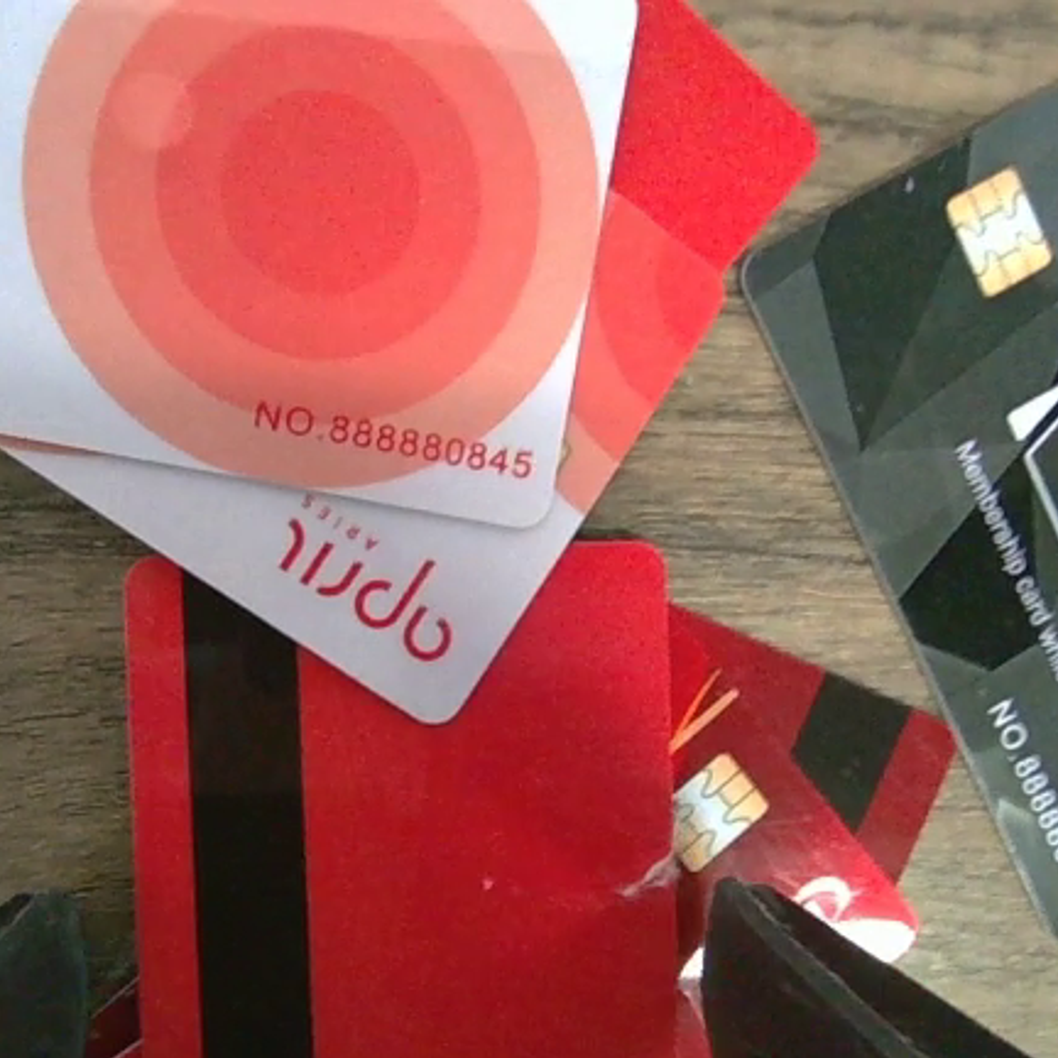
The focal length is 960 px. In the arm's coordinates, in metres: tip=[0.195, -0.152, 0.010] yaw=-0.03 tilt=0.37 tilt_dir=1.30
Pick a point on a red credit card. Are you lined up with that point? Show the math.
Red credit card: at (410, 919)
Where the gripper would land: (394, 939)
Gap right in the picture ≈ 0.001 m
Gap up in the picture ≈ 0.001 m
Picture right, in the arm's axes = (cos(yaw), sin(yaw)) = (cos(-0.03), sin(-0.03)) = (1.000, -0.030)
Picture up, in the arm's axes = (-sin(yaw), cos(yaw)) = (0.030, 1.000)
Move = gap right * picture right + gap up * picture up = 0.001 * (1.000, -0.030) + 0.001 * (0.030, 1.000) = (0.001, 0.001) m
Goal = tip + move = (0.195, -0.152) + (0.001, 0.001) = (0.196, -0.151) m
Length of the move = sqrt(0.001^2 + 0.001^2) = 0.001 m
Lined up (within 0.02 m)? 0.001 < 0.02, so yes
